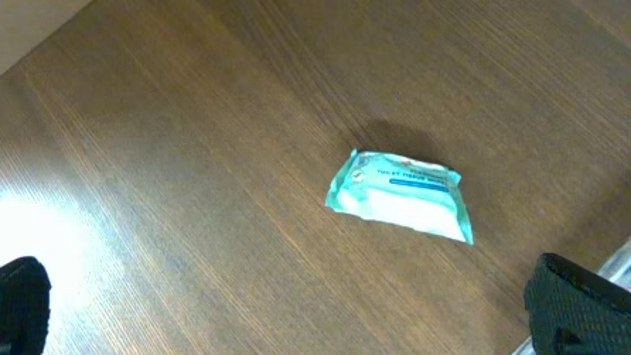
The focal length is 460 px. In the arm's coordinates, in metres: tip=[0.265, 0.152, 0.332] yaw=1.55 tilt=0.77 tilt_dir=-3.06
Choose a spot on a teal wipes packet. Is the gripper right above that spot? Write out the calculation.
Teal wipes packet: pixel (396, 190)
Going straight down, the gripper lands at: (337, 270)
Gap right in the image ~ 0.052 m
Gap up in the image ~ 0.066 m
Image right, in the arm's axes = (cos(yaw), sin(yaw)) = (cos(1.55), sin(1.55)) = (0.021, 1.000)
Image up, in the arm's axes = (-sin(yaw), cos(yaw)) = (-1.000, 0.021)
Move = gap right * image right + gap up * image up = 0.052 * (0.021, 1.000) + 0.066 * (-1.000, 0.021) = (-0.065, 0.053) m
Target = tip + move = (0.265, 0.152) + (-0.065, 0.053) = (0.200, 0.205) m
Length of the move = sqrt((-0.065)**2 + 0.053**2) = 0.084 m
Lined up (within 0.02 m)? 0.084 >= 0.02, so no
